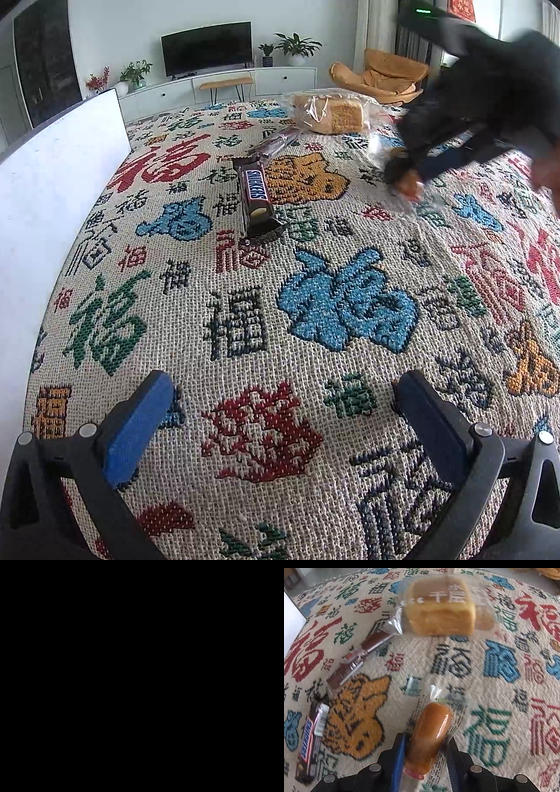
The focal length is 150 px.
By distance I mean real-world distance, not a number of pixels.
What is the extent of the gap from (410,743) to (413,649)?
9.9 cm

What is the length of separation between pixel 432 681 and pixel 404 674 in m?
0.03

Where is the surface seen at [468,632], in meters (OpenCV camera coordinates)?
(0.052, -0.054, 0.161)

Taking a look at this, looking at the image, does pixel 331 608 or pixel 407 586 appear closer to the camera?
pixel 407 586

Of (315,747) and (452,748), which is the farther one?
(315,747)

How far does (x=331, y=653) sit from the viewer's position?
0.18 m

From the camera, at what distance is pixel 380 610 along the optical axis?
209 millimetres

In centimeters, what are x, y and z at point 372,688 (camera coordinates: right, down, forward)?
(-5.1, 0.8, 15.2)

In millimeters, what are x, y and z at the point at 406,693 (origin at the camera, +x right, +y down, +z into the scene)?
(-15, 13, 146)

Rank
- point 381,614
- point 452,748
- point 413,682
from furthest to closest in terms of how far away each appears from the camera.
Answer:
point 381,614
point 413,682
point 452,748

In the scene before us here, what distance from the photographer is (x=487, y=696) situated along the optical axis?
5.41 inches

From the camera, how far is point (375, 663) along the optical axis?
16.6 cm

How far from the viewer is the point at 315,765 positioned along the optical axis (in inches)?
4.61

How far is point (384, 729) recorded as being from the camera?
0.13 m

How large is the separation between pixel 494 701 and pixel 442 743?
6.4cm

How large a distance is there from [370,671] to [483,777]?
14.6cm

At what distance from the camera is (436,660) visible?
158 millimetres

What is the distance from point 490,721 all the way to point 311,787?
20.8 centimetres

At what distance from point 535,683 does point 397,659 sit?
0.15m

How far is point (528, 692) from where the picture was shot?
135 millimetres

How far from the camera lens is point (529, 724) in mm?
121

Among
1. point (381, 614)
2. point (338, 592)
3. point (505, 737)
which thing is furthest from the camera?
point (338, 592)

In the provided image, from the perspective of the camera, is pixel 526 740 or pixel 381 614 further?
pixel 381 614
